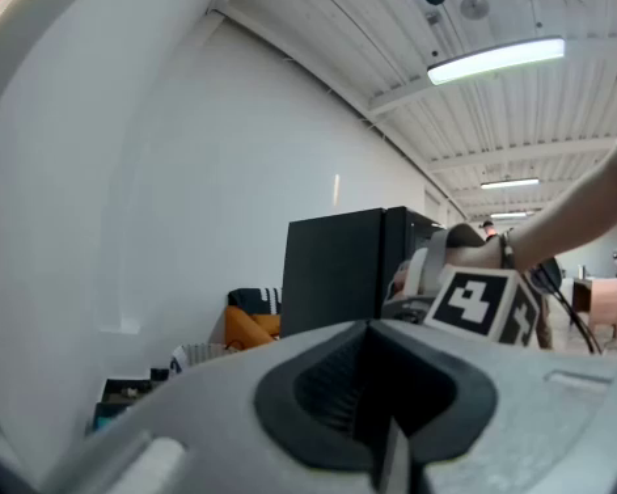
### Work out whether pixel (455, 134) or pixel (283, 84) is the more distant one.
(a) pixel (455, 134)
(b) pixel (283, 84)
(a)

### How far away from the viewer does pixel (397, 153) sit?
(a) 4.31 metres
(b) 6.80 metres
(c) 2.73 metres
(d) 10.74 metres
(c)

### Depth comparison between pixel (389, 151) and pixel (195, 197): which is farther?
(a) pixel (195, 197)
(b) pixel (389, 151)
(b)

